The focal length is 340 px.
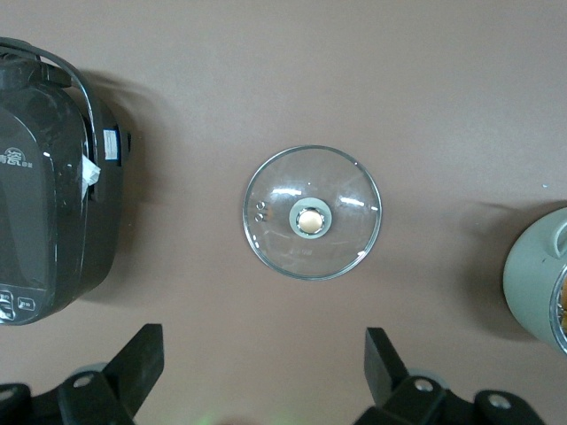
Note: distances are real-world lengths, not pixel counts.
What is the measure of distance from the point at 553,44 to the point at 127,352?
0.713 metres

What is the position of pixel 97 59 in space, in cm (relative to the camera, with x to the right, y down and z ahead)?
(-32.0, -26.6, 57.8)

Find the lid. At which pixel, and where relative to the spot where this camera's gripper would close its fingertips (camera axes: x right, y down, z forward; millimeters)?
(345, 239), offset (115, -21, 446)

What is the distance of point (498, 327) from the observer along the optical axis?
623mm

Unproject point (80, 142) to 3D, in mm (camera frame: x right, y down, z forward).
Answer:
(-271, -97, 448)

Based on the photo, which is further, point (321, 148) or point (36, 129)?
point (321, 148)

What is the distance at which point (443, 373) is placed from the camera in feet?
2.112

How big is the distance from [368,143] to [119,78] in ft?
1.444

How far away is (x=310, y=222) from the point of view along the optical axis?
55.2cm

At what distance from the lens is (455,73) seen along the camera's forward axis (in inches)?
21.81

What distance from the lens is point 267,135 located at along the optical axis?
586mm

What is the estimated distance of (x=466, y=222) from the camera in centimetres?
59.4

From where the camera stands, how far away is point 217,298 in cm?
64.2

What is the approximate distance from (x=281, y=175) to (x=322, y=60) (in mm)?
201

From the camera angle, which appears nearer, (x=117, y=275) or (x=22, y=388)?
(x=22, y=388)

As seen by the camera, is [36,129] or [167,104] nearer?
[36,129]

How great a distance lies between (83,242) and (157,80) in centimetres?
29.3

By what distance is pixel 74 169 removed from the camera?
1.462ft
